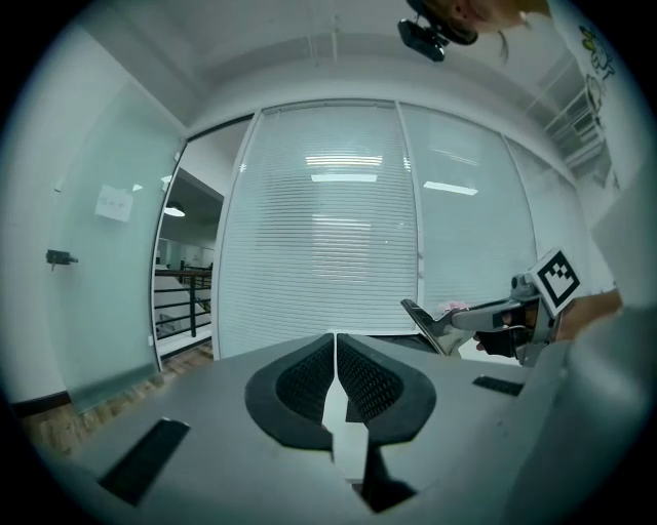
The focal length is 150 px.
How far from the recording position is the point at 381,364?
6.3cm

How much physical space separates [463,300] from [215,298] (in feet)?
4.470

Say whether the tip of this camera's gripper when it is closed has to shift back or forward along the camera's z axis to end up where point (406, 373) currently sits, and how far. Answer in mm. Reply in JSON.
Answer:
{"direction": "back", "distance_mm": 55}

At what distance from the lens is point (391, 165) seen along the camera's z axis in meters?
0.764

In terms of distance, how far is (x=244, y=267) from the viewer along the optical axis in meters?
0.781

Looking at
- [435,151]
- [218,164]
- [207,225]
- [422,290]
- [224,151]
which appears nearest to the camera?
[422,290]

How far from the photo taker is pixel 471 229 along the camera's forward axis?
667 mm

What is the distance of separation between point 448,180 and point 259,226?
43.93 inches

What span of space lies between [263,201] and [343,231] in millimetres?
493

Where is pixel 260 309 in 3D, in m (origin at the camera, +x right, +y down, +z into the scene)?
(-0.361, 0.252, 0.749)

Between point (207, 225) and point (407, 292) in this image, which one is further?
point (207, 225)

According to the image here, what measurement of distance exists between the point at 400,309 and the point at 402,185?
0.648 metres

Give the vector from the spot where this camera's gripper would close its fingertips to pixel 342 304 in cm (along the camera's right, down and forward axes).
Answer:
(5.2, 15.0, 60.2)

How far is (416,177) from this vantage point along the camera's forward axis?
73.5 centimetres

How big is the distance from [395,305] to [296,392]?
28.18 inches

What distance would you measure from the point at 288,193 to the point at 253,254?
393mm

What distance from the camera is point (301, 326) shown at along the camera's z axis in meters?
0.720

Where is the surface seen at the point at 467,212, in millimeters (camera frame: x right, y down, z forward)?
(776, -272, 679)

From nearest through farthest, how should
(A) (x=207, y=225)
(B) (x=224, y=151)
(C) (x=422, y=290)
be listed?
(C) (x=422, y=290), (B) (x=224, y=151), (A) (x=207, y=225)

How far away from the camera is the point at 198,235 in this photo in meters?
1.808

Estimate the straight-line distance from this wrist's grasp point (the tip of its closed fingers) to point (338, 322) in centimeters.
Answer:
64.0

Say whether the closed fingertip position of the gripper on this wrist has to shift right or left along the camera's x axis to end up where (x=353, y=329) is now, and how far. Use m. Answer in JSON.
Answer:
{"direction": "right", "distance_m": 0.106}

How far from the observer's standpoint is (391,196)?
0.745 meters

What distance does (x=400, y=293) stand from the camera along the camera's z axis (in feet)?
2.255

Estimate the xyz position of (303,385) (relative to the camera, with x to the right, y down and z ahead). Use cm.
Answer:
(-1.4, 6.7, 6.9)

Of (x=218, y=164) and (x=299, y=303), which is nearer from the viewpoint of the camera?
(x=299, y=303)

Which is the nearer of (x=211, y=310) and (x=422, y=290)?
(x=422, y=290)
